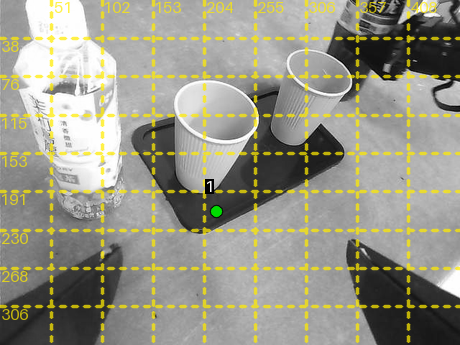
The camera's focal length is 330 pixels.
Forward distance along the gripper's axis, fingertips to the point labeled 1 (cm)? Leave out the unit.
23.0

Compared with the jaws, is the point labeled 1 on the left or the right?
left

